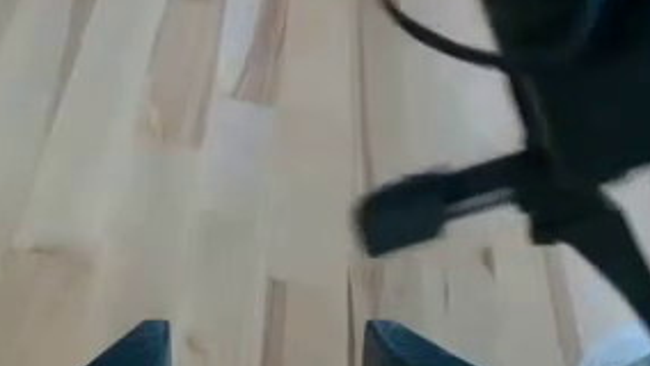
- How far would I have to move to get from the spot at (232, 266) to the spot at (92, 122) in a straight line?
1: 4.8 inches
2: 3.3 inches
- 1
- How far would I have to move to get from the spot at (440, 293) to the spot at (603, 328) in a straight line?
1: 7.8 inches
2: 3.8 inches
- 2
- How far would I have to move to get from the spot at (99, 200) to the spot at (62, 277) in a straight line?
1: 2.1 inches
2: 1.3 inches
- 1
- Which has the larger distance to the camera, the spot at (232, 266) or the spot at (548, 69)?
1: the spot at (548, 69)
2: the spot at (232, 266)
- 2
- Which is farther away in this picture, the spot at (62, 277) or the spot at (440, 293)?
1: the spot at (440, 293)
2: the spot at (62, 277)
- 1
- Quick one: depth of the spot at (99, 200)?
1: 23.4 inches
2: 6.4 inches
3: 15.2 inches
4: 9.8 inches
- 3
